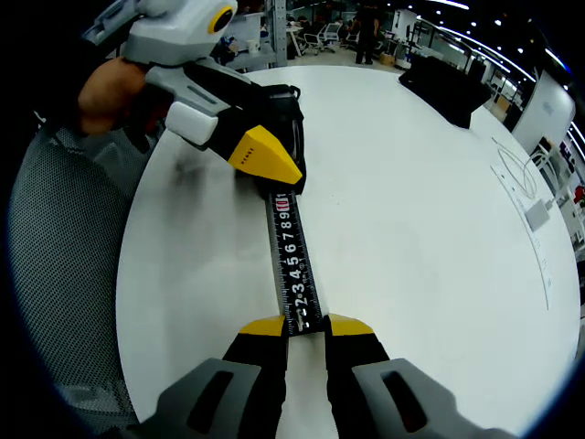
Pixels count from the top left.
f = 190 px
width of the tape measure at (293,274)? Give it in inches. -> Just about 0.9 in.
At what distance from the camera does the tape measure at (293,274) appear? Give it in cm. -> Somewhere near 12.6 cm.
